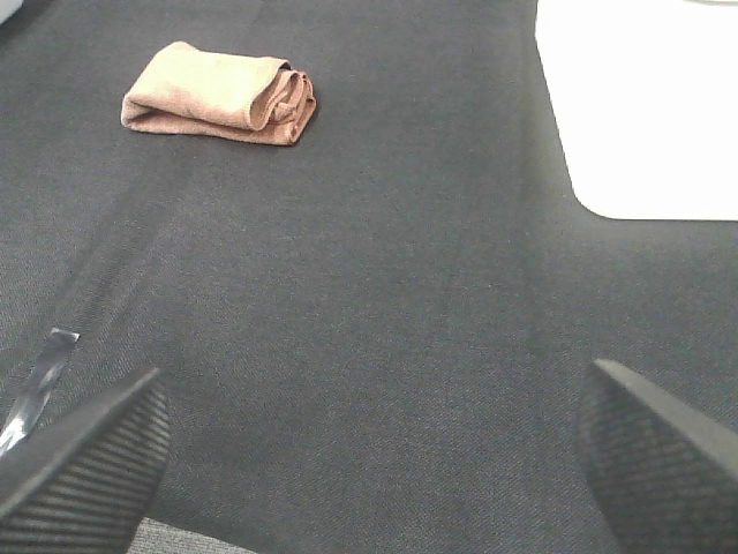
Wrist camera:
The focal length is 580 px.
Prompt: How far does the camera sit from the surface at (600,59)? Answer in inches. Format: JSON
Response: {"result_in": 21.9}

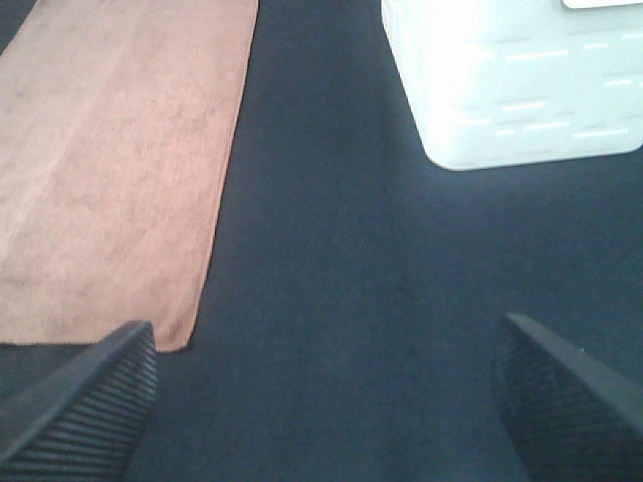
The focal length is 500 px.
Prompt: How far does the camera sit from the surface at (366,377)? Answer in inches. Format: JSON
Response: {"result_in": 13.7}

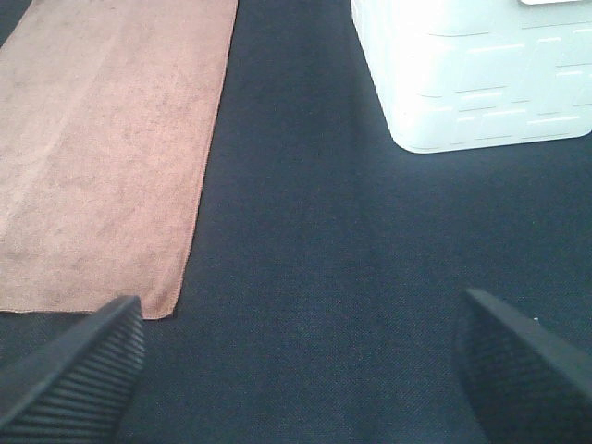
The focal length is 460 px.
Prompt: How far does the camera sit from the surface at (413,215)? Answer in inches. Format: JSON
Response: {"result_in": 16.5}

